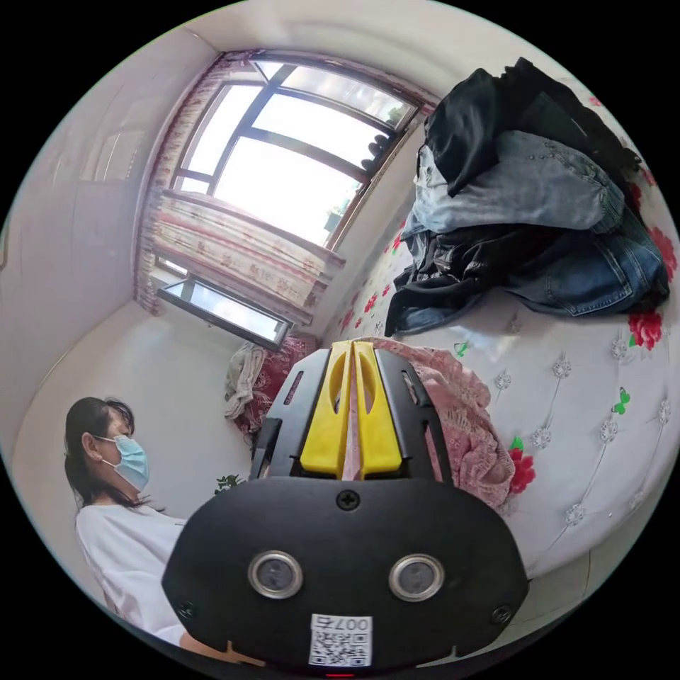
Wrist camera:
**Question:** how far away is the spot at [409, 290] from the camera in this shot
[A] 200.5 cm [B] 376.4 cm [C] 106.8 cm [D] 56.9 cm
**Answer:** [D] 56.9 cm

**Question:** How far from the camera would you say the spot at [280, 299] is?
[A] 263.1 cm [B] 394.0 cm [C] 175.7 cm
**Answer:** [C] 175.7 cm

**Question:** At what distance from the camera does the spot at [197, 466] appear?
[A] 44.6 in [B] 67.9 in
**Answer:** [A] 44.6 in

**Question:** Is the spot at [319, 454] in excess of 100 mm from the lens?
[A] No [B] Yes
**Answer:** [A] No

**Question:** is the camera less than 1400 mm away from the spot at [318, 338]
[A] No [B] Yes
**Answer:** [A] No

